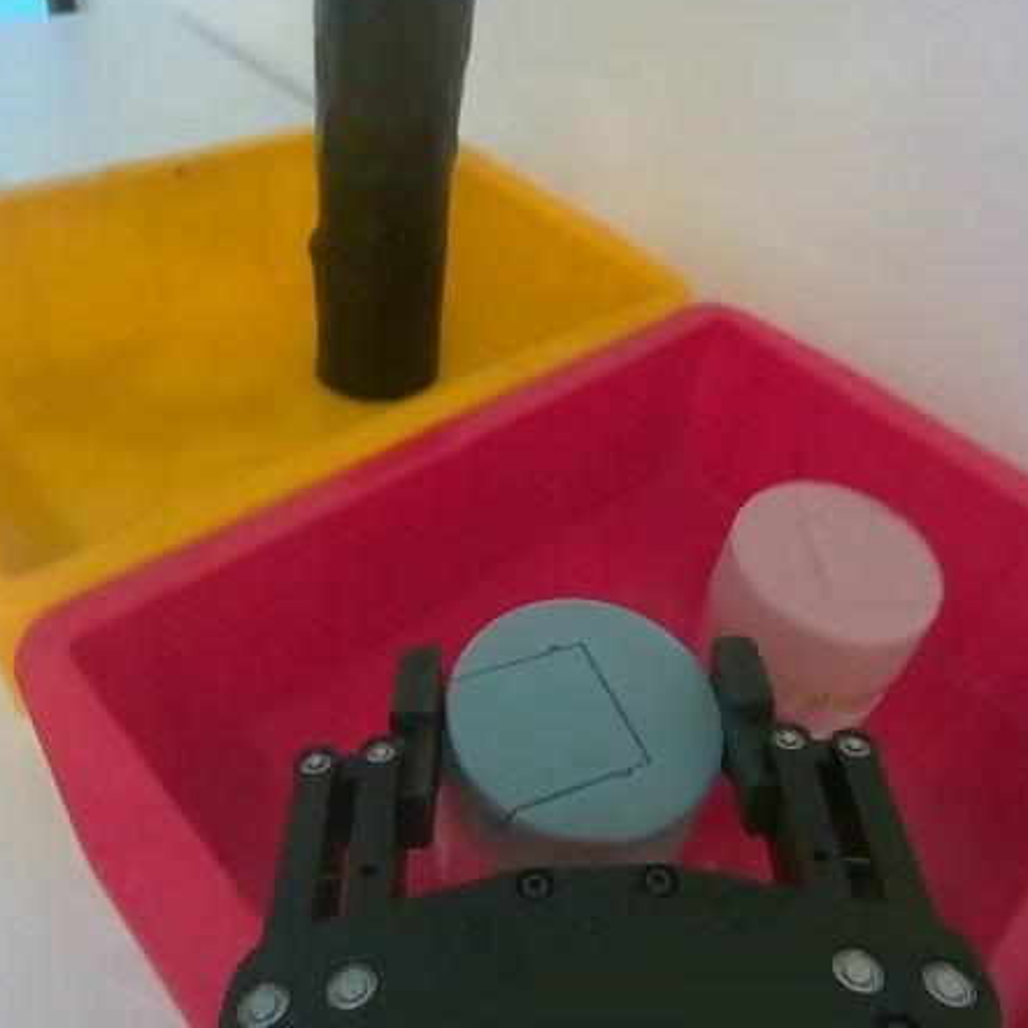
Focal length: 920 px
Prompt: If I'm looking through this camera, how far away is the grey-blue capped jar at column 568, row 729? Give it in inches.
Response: 6.1 in.

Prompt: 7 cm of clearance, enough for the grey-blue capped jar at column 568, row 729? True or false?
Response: True.

